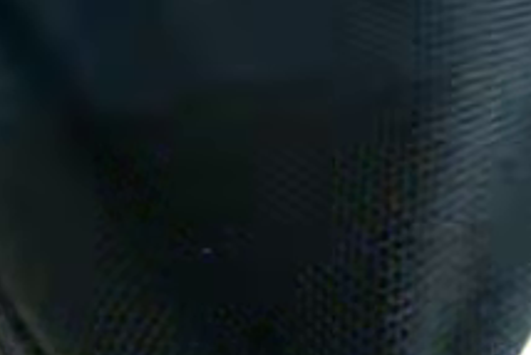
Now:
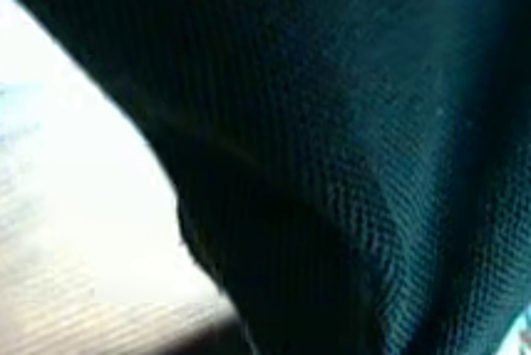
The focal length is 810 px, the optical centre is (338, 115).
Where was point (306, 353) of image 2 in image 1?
on the gripper
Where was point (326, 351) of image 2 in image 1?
on the gripper
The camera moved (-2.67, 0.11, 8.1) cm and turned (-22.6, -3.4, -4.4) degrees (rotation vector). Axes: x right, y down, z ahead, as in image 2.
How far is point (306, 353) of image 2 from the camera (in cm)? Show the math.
In image 1: it moves with the camera, so can't triangulate
Depth ~ 9.6 cm
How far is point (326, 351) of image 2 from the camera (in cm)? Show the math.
In image 1: it moves with the camera, so can't triangulate
Depth ~ 9.6 cm
